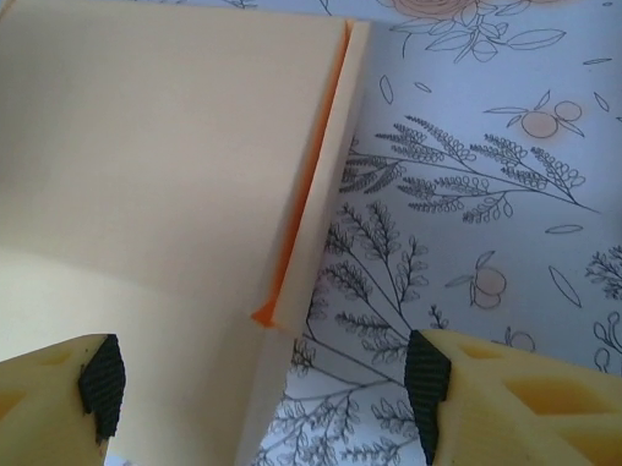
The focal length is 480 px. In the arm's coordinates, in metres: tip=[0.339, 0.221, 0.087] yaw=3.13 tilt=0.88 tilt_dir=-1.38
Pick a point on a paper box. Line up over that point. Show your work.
Paper box: at (129, 160)
Where the gripper would land: (316, 365)
Gap right in the image: about -0.050 m
Gap up in the image: about 0.060 m
Image right, in the arm's axes = (cos(yaw), sin(yaw)) = (cos(3.13), sin(3.13)) = (-1.000, 0.012)
Image up, in the arm's axes = (-sin(yaw), cos(yaw)) = (-0.012, -1.000)
Move = gap right * image right + gap up * image up = -0.050 * (-1.000, 0.012) + 0.060 * (-0.012, -1.000) = (0.049, -0.061) m
Target = tip + move = (0.339, 0.221) + (0.049, -0.061) = (0.388, 0.160) m
Length of the move = sqrt(0.049^2 + (-0.061)^2) = 0.078 m
Lined up to begin with (within 0.02 m)? 0.078 >= 0.02, so no
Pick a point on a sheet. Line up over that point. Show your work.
Sheet: at (489, 218)
Where the gripper would land: (316, 365)
Gap right in the image: about 0.062 m
Gap up in the image: about 0.046 m
Image right, in the arm's axes = (cos(yaw), sin(yaw)) = (cos(3.13), sin(3.13)) = (-1.000, 0.012)
Image up, in the arm's axes = (-sin(yaw), cos(yaw)) = (-0.012, -1.000)
Move = gap right * image right + gap up * image up = 0.062 * (-1.000, 0.012) + 0.046 * (-0.012, -1.000) = (-0.063, -0.045) m
Target = tip + move = (0.339, 0.221) + (-0.063, -0.045) = (0.276, 0.176) m
Length of the move = sqrt((-0.063)^2 + (-0.045)^2) = 0.077 m
Lined up to begin with (within 0.02 m)? 0.077 >= 0.02, so no
